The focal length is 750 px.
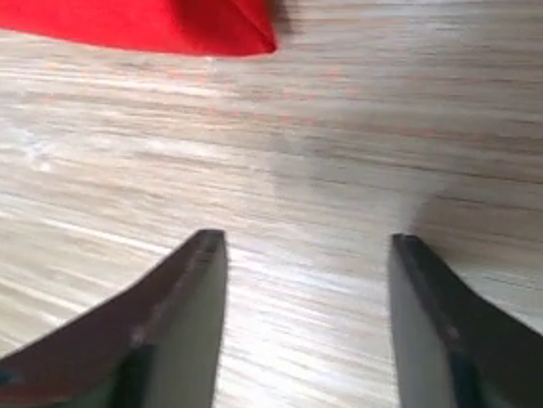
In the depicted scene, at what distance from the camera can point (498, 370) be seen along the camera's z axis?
79mm

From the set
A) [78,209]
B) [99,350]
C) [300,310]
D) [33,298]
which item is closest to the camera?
[99,350]

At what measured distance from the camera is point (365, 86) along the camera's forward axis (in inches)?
5.41

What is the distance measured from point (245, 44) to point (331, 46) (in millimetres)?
17

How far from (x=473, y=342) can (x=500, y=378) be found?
1.3cm

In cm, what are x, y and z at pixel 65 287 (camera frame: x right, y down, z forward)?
(-6.9, 2.8, 25.8)

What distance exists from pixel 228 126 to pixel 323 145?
26 mm

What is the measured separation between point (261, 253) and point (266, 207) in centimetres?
1.4

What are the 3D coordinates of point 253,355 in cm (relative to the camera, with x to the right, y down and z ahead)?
(-0.5, 4.1, 20.7)

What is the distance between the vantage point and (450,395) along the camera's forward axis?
79 mm

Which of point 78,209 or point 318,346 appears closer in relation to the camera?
point 318,346

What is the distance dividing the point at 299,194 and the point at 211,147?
0.082 ft

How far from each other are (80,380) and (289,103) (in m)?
0.09

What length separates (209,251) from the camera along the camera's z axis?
0.13m

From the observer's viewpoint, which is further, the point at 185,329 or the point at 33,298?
the point at 33,298

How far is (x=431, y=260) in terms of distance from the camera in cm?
12.5

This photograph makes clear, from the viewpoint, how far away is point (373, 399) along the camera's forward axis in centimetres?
18.4

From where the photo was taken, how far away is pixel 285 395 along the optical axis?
207 mm

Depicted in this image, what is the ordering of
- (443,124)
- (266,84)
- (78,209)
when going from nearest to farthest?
(443,124), (266,84), (78,209)

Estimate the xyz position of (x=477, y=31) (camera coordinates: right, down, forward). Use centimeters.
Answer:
(3.4, -2.8, 11.8)

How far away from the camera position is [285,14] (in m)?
0.14

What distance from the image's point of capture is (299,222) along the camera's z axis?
6.62 inches
